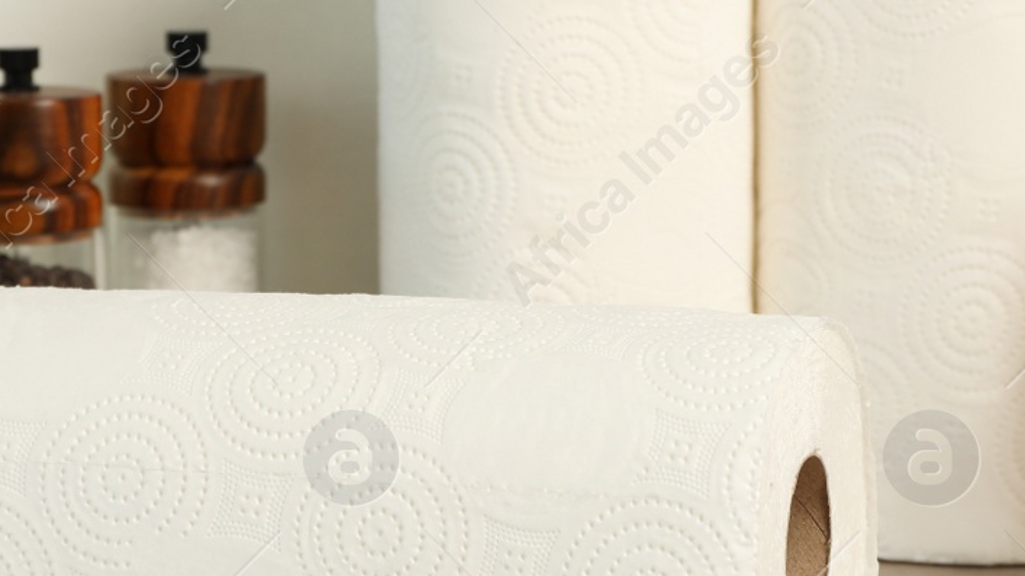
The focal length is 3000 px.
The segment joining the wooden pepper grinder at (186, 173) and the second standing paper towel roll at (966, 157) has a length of 24.4 centimetres.
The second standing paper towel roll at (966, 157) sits 89.4 centimetres from the camera.
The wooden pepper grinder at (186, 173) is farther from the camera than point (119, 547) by 20.3 centimetres.
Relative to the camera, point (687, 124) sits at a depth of 90.1 centimetres.
